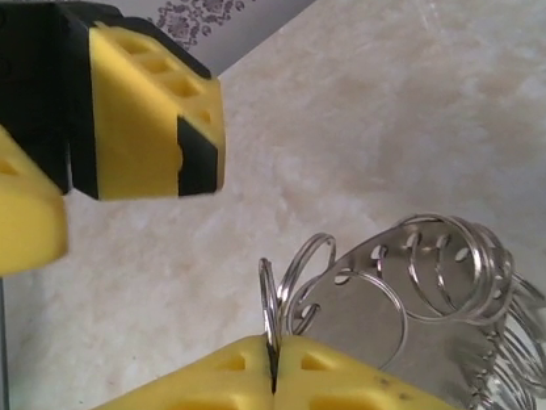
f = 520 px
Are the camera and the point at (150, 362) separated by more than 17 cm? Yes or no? yes
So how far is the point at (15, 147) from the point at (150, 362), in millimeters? about 346 mm
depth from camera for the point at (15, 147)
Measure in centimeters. about 10.1 cm
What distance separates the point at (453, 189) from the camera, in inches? about 15.2 in
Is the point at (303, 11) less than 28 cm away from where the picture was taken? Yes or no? no
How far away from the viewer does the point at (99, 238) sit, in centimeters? about 56.9 cm
